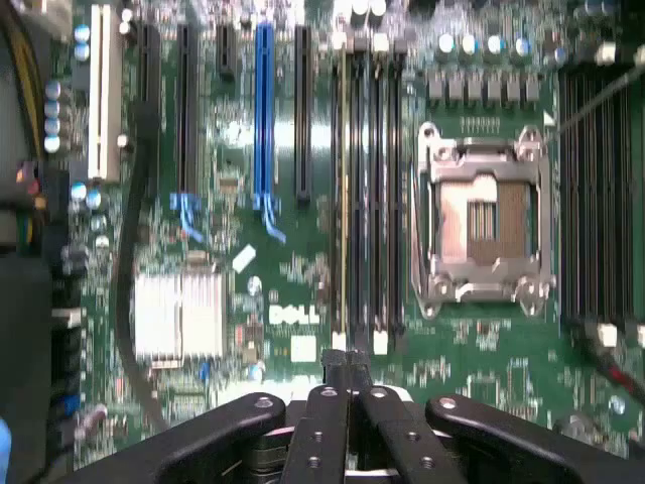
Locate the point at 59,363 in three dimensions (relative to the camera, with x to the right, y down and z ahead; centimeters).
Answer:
(-13.1, 5.9, 19.7)

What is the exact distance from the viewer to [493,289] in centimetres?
20.7

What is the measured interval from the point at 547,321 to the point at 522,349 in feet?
0.068

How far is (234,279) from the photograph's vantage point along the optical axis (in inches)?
8.24

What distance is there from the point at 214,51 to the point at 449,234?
6.28 inches

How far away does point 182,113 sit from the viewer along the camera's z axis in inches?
8.17

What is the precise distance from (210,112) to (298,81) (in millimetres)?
50

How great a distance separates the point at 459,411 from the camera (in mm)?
99

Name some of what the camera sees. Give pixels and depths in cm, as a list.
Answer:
- CPU socket (483, 222): 21.0 cm

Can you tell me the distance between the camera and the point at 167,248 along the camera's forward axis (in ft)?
0.686

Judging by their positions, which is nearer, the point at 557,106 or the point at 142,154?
the point at 142,154

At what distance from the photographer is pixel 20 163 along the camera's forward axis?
0.183 meters

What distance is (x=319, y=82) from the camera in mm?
212

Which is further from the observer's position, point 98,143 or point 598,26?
point 598,26

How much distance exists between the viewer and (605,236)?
0.686 ft

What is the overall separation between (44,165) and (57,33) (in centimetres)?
7.4

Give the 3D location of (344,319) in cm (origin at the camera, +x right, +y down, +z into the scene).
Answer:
(1.2, 3.8, 20.8)
